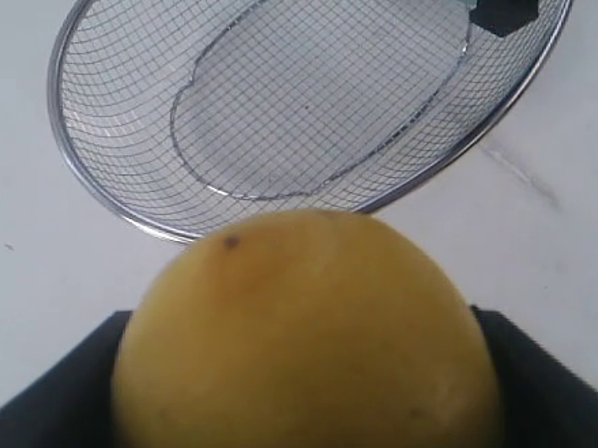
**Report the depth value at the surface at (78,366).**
Around 9.5 centimetres.

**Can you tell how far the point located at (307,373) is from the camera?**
I'd estimate 8.5 centimetres.

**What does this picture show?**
A blurry, rounded yellow-brown object is close to the camera, with a wire mesh basket or strainer behind it on a pale surface.

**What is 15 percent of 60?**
Fifteen percent of 60 is 9.

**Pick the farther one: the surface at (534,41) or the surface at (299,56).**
Probably the surface at (299,56).

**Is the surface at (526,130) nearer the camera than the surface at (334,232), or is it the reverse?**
The surface at (334,232) is closer.

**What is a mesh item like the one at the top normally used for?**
Straining or draining food

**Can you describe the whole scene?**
A round, yellow-brown object fills the lower middle of the view and is out of focus, with dark shapes on either side that are probably the gripper's fingers. Behind it, a metal mesh basket or strainer with a shiny rim rests on a whitish surface. A small black piece is visible near the basket's rim at the upper right.

